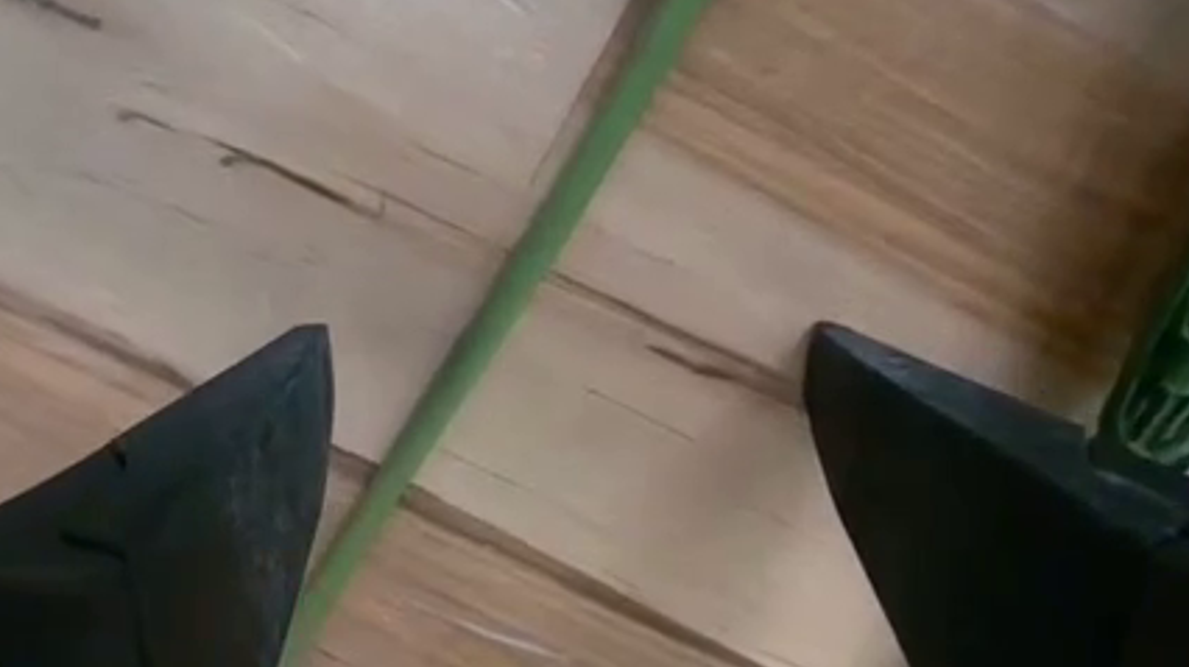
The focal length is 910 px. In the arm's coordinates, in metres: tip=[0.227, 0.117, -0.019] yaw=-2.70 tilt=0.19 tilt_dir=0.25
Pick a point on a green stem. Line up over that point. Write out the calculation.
Green stem: at (512, 305)
Where the gripper would land: (589, 348)
Offset right in the image ≈ -0.010 m
Offset up in the image ≈ 0.006 m
Image right, in the arm's axes = (cos(yaw), sin(yaw)) = (cos(-2.70), sin(-2.70)) = (-0.904, -0.427)
Image up, in the arm's axes = (-sin(yaw), cos(yaw)) = (0.427, -0.904)
Move = offset right × image right + offset up × image up = -0.010 × (-0.904, -0.427) + 0.006 × (0.427, -0.904) = (0.012, -0.001) m
New position = tip + move = (0.227, 0.117) + (0.012, -0.001) = (0.239, 0.116) m
Length of the move = √(0.012² + (-0.001)²) = 0.012 m
Already lined up (within 0.02 m)? 0.012 < 0.02, so yes
